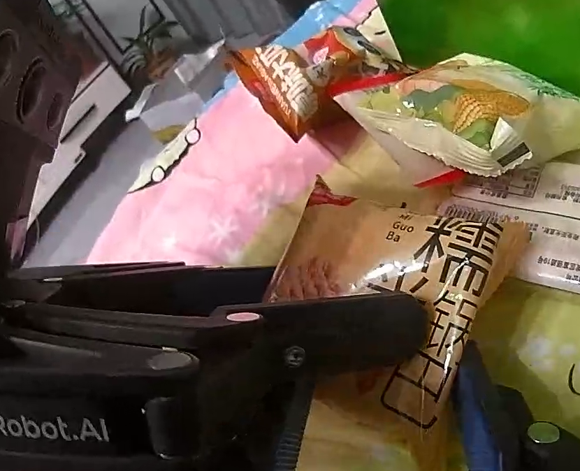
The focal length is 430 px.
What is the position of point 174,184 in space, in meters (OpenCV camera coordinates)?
(-0.077, -0.033, 0.277)

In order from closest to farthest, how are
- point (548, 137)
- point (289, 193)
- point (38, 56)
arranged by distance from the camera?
1. point (38, 56)
2. point (548, 137)
3. point (289, 193)

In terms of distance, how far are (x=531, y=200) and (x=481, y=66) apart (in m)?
0.060

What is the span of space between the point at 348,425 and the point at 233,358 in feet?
0.227

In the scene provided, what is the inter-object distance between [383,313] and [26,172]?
0.117 meters

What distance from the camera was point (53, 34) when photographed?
0.111 meters

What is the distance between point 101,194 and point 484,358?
5.900ft

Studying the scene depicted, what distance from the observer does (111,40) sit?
1.955 meters

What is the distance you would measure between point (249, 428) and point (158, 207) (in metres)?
0.217

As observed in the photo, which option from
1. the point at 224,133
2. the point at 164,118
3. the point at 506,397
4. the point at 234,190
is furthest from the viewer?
the point at 164,118

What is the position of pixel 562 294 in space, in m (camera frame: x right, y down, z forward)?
(0.087, 0.020, 0.119)

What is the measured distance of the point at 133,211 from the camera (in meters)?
0.286

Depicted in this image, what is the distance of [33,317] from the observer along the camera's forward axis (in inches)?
3.23

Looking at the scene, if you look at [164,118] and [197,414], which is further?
[164,118]

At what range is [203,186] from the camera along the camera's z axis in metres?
0.262

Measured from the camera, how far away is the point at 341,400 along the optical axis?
11.6 centimetres

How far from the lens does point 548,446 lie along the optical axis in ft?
0.207

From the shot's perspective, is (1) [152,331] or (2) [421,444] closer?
(1) [152,331]

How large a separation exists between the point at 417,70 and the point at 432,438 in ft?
0.676

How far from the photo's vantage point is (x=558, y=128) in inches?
5.12

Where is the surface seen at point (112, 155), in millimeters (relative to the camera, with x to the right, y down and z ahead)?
(-859, -371, 1909)

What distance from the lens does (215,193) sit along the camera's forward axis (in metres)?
0.252

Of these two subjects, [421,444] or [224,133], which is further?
[224,133]
